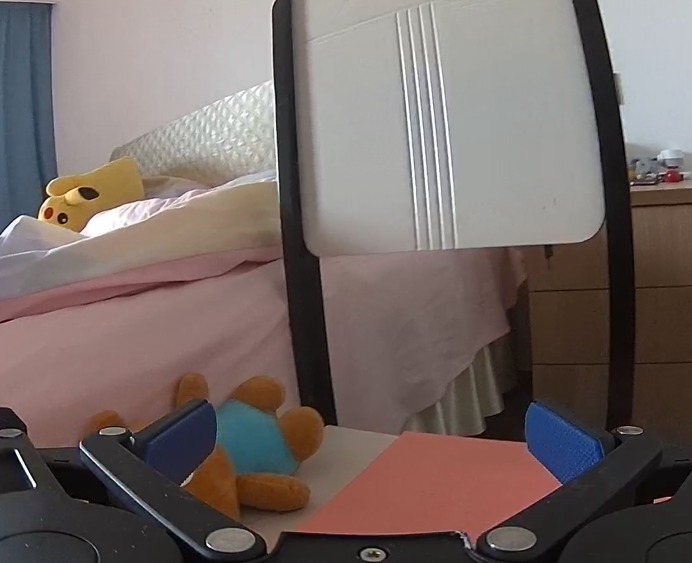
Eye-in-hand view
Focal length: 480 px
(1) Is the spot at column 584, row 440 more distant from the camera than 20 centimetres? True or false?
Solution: false
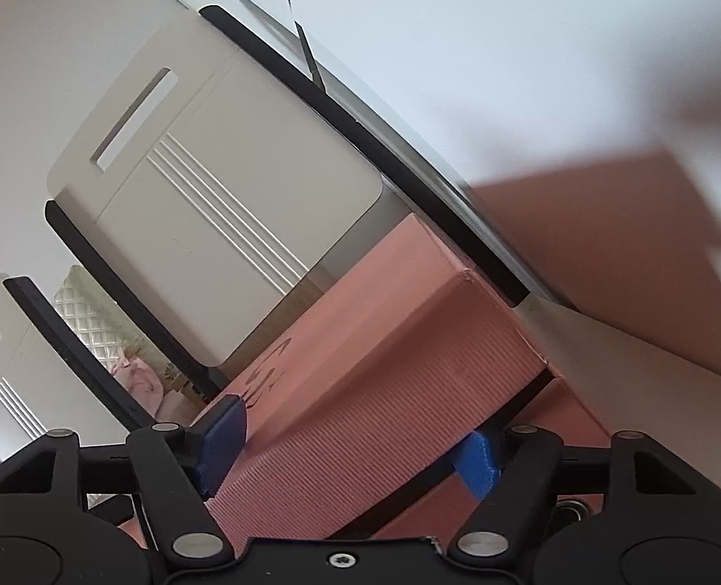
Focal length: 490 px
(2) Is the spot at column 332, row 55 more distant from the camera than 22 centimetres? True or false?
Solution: true
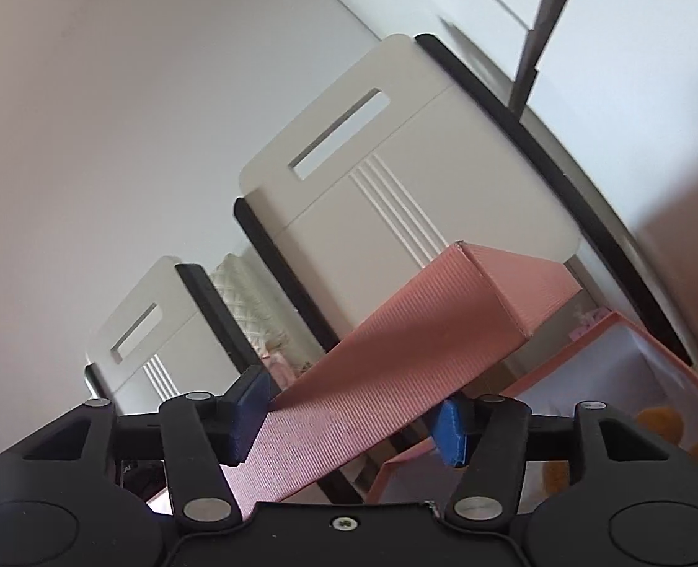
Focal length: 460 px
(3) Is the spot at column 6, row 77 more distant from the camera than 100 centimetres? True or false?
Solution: true
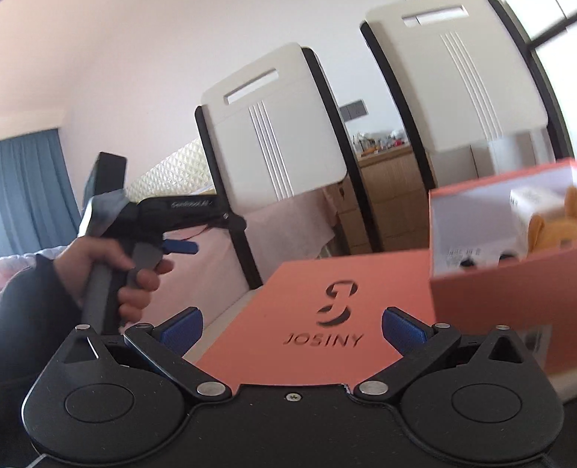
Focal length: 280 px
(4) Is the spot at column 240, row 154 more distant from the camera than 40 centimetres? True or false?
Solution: true
